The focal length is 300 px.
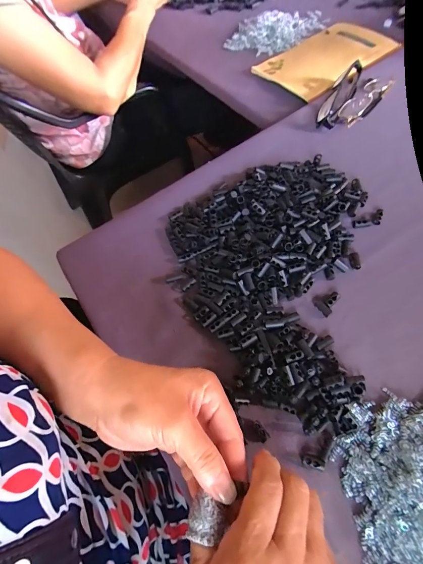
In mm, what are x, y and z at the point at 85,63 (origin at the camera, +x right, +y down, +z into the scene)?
(-212, -367, 506)

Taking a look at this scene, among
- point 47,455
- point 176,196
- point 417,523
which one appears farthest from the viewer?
point 176,196

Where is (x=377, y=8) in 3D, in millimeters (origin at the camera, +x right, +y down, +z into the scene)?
(341, -563, 620)

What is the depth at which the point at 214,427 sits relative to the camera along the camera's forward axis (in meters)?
0.217

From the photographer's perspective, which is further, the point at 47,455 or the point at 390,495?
the point at 390,495

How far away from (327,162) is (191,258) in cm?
22.5

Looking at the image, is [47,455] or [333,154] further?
[333,154]

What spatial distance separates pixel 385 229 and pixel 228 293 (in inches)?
8.00

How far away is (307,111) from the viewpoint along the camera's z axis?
0.450m

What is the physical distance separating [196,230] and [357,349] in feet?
0.708

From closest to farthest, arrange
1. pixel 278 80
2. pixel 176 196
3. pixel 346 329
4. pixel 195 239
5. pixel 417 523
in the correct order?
pixel 417 523 → pixel 346 329 → pixel 195 239 → pixel 176 196 → pixel 278 80

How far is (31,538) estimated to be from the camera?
164 millimetres

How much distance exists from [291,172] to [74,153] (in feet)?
1.760

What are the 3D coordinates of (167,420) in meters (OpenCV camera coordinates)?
(-0.028, 0.087, 0.189)

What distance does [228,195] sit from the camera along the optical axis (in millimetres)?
371

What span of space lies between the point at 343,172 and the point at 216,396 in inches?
12.76

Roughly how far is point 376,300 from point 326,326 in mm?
62

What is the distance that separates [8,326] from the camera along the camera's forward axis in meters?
0.245

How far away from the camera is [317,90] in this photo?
483mm

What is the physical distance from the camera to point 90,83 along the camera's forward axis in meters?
0.509

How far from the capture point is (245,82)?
0.547m

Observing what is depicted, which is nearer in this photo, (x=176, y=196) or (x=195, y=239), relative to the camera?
(x=195, y=239)

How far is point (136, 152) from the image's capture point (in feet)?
2.555
